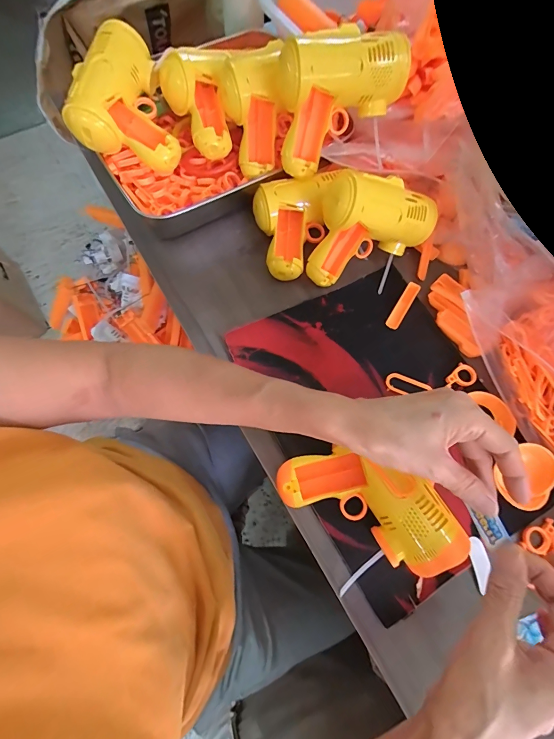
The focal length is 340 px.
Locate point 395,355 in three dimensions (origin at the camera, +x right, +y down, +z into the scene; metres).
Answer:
(0.138, -0.017, 0.401)

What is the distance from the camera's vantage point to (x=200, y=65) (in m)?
0.380

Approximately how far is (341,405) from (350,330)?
0.185m

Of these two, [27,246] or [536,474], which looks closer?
[536,474]

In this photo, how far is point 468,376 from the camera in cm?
38.5

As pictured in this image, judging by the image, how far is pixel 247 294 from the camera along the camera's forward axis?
41.0 cm

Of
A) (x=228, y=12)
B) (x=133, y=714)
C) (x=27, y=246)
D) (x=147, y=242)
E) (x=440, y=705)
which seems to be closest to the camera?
(x=133, y=714)

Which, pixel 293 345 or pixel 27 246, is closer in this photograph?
pixel 293 345

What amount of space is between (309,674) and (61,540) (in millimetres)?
620

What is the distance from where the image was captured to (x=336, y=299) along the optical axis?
410 millimetres

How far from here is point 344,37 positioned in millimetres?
330

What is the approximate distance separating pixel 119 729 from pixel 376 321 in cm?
38.6

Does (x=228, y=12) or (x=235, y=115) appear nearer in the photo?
(x=235, y=115)

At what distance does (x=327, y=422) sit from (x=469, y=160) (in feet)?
1.123

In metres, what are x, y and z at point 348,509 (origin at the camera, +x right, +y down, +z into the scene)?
(0.066, 0.128, 0.316)

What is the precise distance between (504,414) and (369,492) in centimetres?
17.5

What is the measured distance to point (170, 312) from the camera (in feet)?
1.968

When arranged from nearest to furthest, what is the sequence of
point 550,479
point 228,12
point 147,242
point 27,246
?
point 550,479 < point 147,242 < point 228,12 < point 27,246

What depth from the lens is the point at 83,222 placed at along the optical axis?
140.9cm

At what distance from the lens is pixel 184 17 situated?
2.467 ft

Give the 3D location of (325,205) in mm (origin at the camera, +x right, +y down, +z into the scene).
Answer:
(54, -180, 379)

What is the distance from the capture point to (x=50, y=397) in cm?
23.9

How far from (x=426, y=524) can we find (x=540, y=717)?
11.7 centimetres
